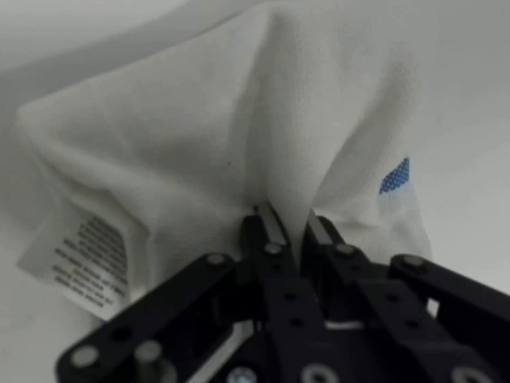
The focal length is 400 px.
Operator: If you guide a person sharing the camera's view toward the white tag at (73, 257) by clock directions, with 12 straight ahead, is it closer to 9 o'clock or 3 o'clock?
Robot: 9 o'clock
Operator: Which side edge, right or left, would the white tag at (73, 257) leave the frame through if it took the shortest horizontal path out?
Robot: left
